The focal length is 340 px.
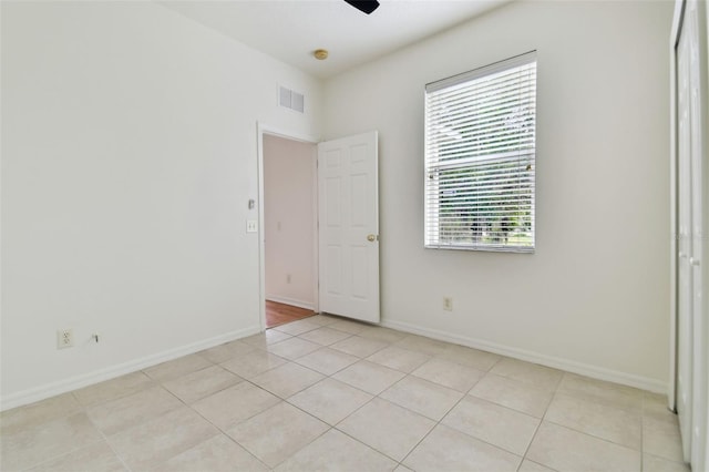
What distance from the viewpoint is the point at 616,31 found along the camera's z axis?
7.49ft

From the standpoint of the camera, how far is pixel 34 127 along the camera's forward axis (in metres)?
2.17

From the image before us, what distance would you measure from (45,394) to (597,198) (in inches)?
154

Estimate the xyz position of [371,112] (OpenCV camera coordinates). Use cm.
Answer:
(19, -133, 369)

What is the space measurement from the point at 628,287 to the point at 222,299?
10.6 ft

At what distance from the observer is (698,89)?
1.21 metres

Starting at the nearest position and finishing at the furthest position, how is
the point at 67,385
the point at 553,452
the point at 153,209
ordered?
1. the point at 553,452
2. the point at 67,385
3. the point at 153,209

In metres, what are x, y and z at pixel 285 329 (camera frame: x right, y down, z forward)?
(-0.73, 0.99, 3.61)

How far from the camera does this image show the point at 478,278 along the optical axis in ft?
9.74

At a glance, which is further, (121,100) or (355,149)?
(355,149)

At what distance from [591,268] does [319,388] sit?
6.80ft

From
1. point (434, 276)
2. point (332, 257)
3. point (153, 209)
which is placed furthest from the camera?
point (332, 257)

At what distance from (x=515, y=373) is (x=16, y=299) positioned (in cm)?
335

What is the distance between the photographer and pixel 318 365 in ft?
8.82

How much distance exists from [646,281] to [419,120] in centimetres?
220

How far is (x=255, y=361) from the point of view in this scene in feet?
9.09

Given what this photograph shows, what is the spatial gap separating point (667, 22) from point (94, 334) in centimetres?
432

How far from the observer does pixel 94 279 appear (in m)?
2.44

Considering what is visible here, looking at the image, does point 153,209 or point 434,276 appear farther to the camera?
point 434,276

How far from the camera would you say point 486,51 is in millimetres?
2867

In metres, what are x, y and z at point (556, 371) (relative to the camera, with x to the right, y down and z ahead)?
(1.49, 1.00, 2.52)

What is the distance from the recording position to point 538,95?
8.55 ft

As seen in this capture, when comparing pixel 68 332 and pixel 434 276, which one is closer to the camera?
pixel 68 332
